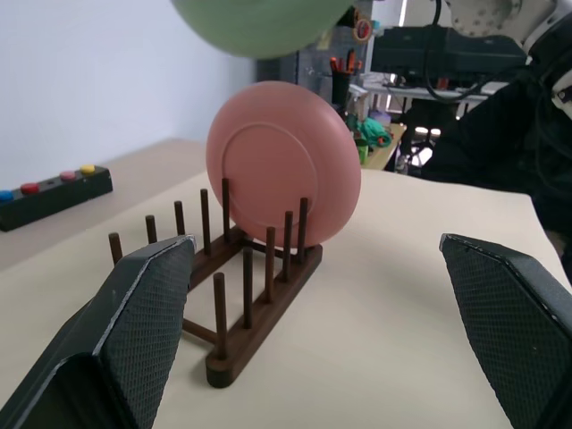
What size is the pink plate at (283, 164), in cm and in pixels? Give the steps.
Real span ≈ 15.5 cm
Edge pixels: (233, 97), (335, 233)
Span in pixels = √((335 − 233)² + (233 − 97)²) = 170 px
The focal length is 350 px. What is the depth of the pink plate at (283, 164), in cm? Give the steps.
Depth = focal length × real span ÷ span in pixels = 350 × 15.5 ÷ 170 = 31.9 cm
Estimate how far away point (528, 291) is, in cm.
6.8
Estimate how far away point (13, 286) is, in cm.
34.3
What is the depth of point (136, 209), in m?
0.501
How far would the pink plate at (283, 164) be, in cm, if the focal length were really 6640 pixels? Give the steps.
Depth = focal length × real span ÷ span in pixels = 6640 × 15.5 ÷ 170 = 605.4 cm
